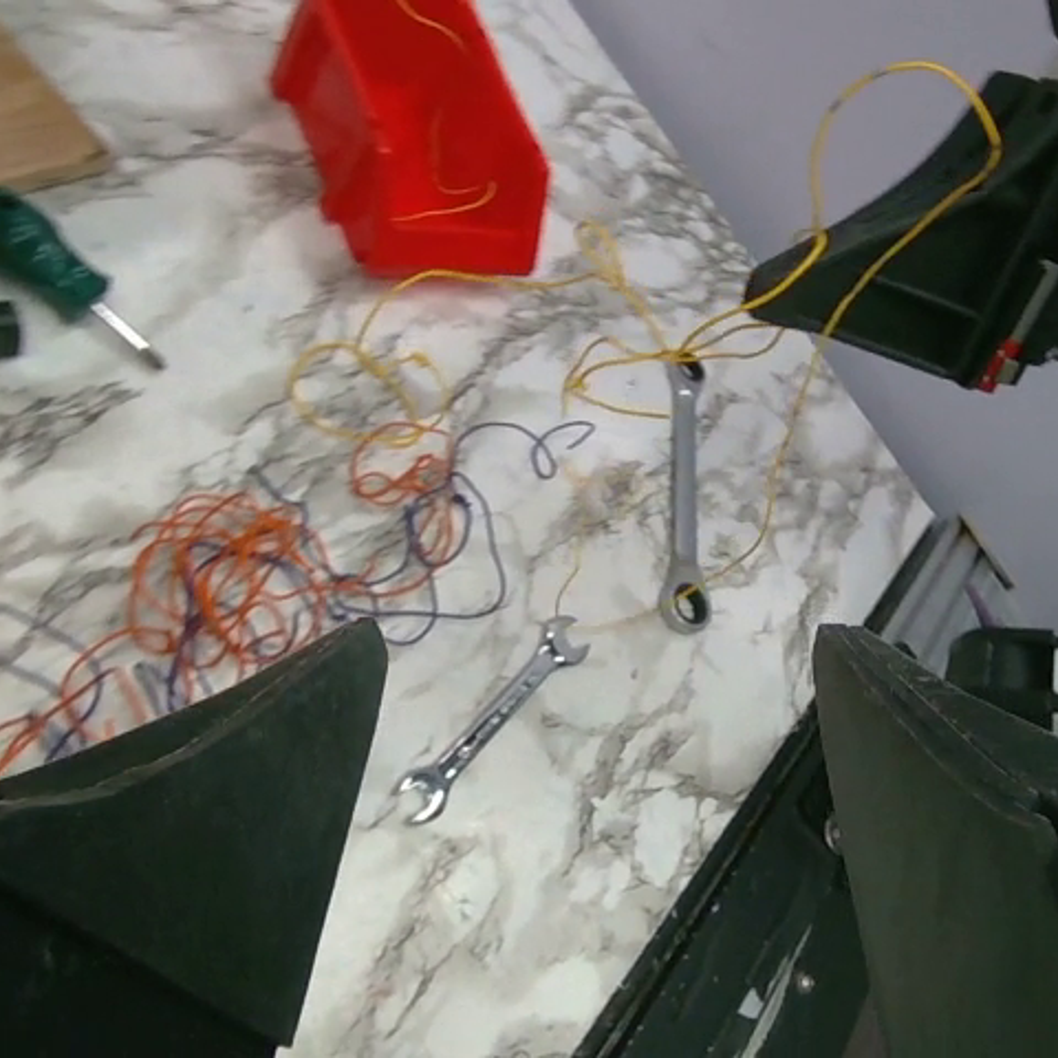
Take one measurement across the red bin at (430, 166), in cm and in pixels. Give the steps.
Physical span ≈ 13.6 cm
Opposite edges: (307, 138), (534, 138)
Span in pixels = 534 − 307 = 227 px
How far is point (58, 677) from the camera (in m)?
0.341
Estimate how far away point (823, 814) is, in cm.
57.4
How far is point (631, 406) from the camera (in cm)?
61.7
